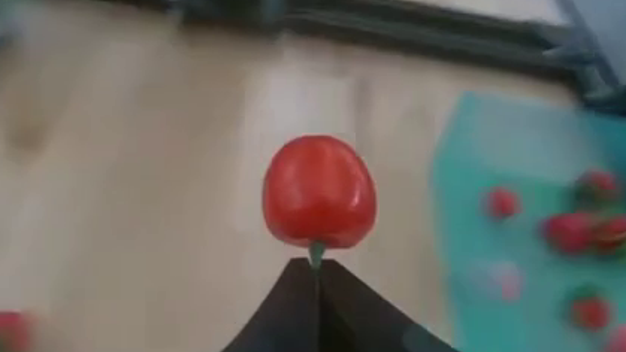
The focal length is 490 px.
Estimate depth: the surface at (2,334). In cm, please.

22.8cm

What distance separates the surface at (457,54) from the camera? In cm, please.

52.7cm

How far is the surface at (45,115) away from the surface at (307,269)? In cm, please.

32.6cm

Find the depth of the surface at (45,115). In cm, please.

34.6cm

